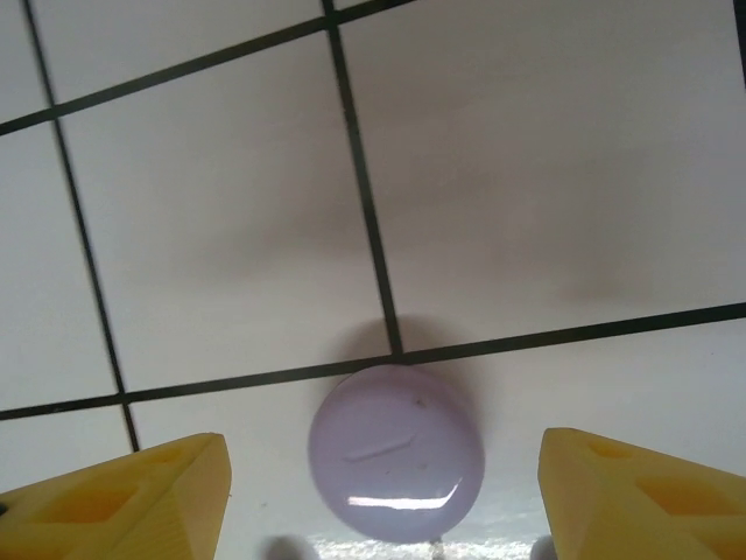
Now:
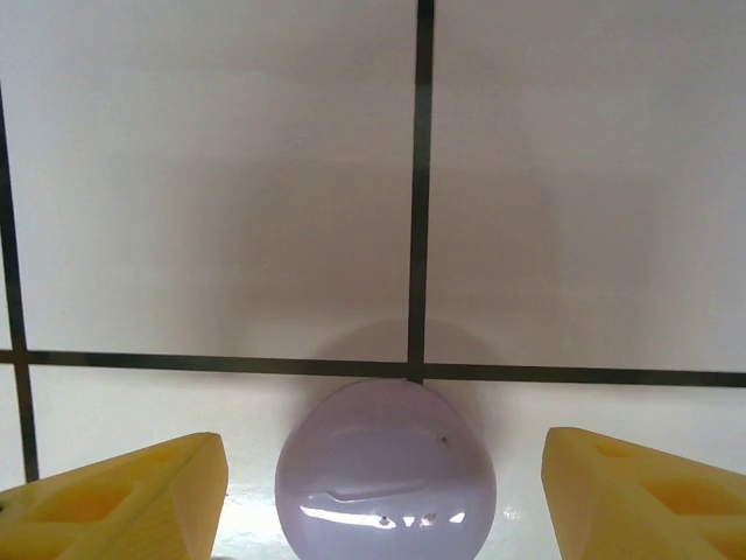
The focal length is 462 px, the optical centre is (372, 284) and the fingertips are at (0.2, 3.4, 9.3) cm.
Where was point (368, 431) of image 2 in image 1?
[357, 407]
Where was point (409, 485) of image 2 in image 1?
[397, 444]
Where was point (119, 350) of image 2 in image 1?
[187, 381]
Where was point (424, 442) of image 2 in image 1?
[402, 407]
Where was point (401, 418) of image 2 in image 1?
[381, 392]
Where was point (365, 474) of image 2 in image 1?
[361, 441]
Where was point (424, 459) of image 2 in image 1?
[405, 421]
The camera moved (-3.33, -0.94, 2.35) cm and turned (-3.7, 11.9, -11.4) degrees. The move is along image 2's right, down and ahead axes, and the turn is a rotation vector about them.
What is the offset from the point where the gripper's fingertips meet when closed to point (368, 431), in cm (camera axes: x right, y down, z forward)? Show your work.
In image 1: (357, 407)
Lens distortion: small
With the camera's turn undone = (357, 407) rotated by (3.7, -11.9, 11.4) degrees = (239, 364)
Shift in x = 239 - 368 = -129 px
Pixels from centre = 239 - 372 = -133 px
Depth = (focal length * move right - pixels from centre * move ahead) / shift = (462 * (-3.33) - (-133) * 2.35) / (-129) = (-1538.46 - (-312.55)) / (-129) = -1225.91 / (-129) = 9.5 cm
Right of the camera = (x - centre x) * depth / focal length = (368 - 372) * 9.5 / 462 = -0.1 cm
Down from the camera = (y - centre y) * depth / focal length = (431 - 284) * 9.5 / 462 = 3.0 cm
From the fingertips = (right, down, depth) - fingertips = (-0.1, 3.0, 9.5) - (0.2, 3.4, 9.3) = (-0.3, -0.4, 0.2) cm
Would the fingertips close on that exact spot? yes
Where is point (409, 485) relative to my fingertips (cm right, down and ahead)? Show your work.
In image 1: (397, 444)
Lens distortion: small
With the camera's turn undone = (397, 444) rotated by (3.7, -11.9, 11.4) degrees = (272, 406)
Shift in x = 272 - 409 = -137 px
Pixels from centre = 272 - 372 = -100 px
Depth = (focal length * move right - pixels from centre * move ahead) / shift = (462 * (-3.33) - (-100) * 2.35) / (-137) = (-1538.46 - (-235)) / (-137) = -1303.46 / (-137) = 9.5 cm
Right of the camera = (x - centre x) * depth / focal length = (409 - 372) * 9.5 / 462 = 0.8 cm
Down from the camera = (y - centre y) * depth / focal length = (485 - 284) * 9.5 / 462 = 4.1 cm
From the fingertips = (right, down, depth) - fingertips = (0.8, 4.1, 9.5) - (0.2, 3.4, 9.3) = (0.6, 0.7, 0.2) cm
Would the fingertips close on that exact spot? yes
